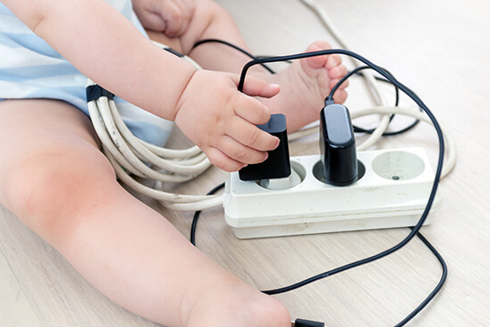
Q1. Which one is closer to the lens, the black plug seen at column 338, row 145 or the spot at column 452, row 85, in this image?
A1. black plug seen at column 338, row 145

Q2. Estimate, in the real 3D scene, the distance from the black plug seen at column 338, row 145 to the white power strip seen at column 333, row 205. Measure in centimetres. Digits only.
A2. 6.1

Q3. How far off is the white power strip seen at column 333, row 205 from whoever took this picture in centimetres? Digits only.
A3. 66.1

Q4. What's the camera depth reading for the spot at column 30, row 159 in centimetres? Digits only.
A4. 64.6

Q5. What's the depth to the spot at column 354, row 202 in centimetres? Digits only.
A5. 66.1

